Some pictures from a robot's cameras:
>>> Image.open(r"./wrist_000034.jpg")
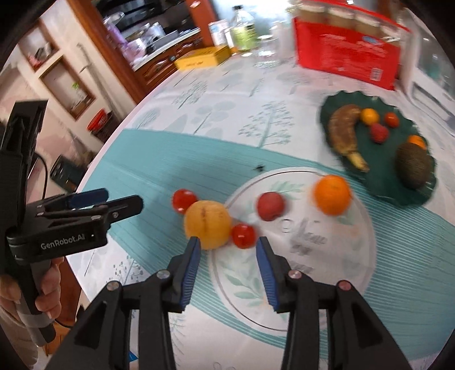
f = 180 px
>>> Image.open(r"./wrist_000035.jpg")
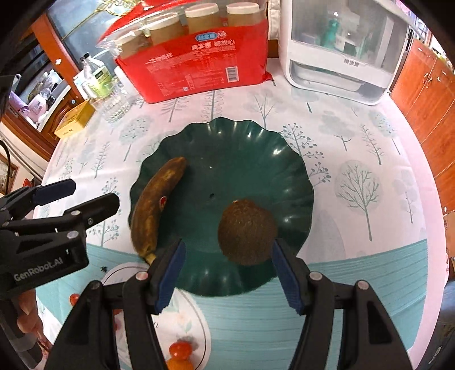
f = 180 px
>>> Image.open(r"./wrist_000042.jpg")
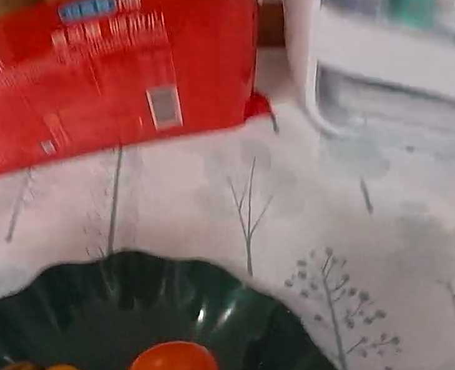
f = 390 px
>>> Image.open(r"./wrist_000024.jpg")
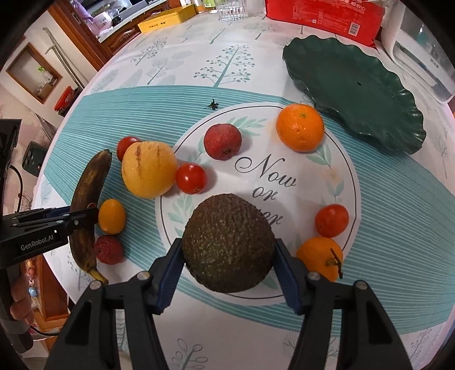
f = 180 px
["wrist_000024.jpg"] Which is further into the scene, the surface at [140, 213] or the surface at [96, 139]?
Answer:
the surface at [96, 139]
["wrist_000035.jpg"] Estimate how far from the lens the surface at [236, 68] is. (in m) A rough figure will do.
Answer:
0.27 metres
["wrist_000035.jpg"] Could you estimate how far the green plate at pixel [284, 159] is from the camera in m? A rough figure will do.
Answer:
0.21 metres
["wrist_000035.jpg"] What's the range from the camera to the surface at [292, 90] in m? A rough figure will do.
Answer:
0.30 metres
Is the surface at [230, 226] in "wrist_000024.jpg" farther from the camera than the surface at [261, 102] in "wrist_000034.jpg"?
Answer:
no
